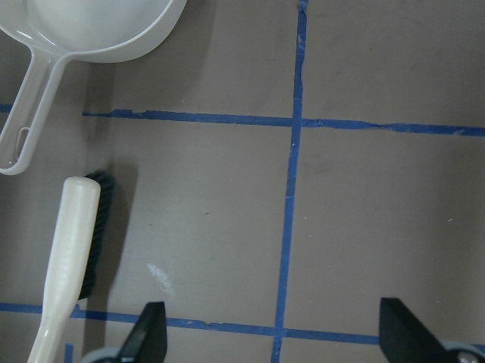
> Someone facing the camera is told to glance toward the pan handle at pixel <20, 132>. With 12 o'clock straight ahead, should they glance nearer 9 o'clock or 3 o'clock?
3 o'clock
> Should the operator aim the camera further right or left to push the pan handle at pixel <20, 132> out of the frame sooner?
right
